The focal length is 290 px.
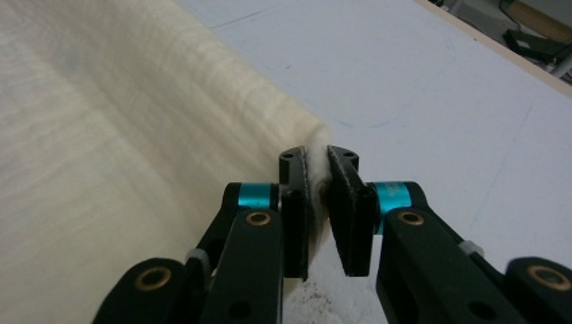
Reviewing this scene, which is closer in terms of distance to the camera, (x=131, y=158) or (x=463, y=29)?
(x=131, y=158)

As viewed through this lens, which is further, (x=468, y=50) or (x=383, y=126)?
(x=468, y=50)

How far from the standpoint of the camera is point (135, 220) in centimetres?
12.5

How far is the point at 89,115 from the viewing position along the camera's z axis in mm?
143

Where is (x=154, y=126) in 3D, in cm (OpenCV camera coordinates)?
(-5.8, -1.6, 13.0)

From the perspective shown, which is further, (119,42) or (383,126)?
(383,126)

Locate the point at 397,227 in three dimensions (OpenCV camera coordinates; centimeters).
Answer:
(2.5, 1.5, 6.5)

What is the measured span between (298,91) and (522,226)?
6.01 inches

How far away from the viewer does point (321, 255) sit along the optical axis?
0.13m

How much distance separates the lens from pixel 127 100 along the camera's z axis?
0.467 feet

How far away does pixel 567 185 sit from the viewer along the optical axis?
0.19m

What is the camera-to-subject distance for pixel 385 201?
77 millimetres

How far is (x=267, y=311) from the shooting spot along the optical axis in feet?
0.15

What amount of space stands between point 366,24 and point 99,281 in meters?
0.26

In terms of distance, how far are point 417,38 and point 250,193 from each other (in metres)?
0.25

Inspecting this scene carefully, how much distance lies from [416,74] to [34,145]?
0.797 ft

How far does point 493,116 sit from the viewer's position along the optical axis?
21.6 centimetres

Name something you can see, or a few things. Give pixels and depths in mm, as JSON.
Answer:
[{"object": "cloth", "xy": [101, 135], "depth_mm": 137}]
